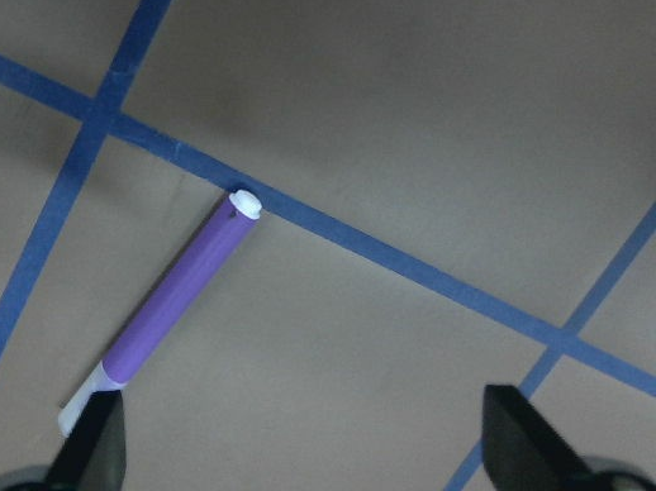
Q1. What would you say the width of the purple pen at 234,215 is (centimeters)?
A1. 1.5 cm

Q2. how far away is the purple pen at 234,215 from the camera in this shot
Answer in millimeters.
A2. 231 mm

